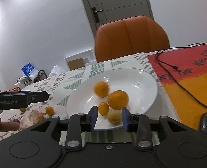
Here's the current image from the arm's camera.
Measured in 3D, the distance from the spot at (37, 50) to the white plate at (144, 76) is 1.95 metres.
The distance from the small orange fruit at (103, 108) to the spot at (72, 11) is 1.64 metres.
The vector from the spot at (14, 61) to the spot at (162, 6) has a length of 2.54 metres.
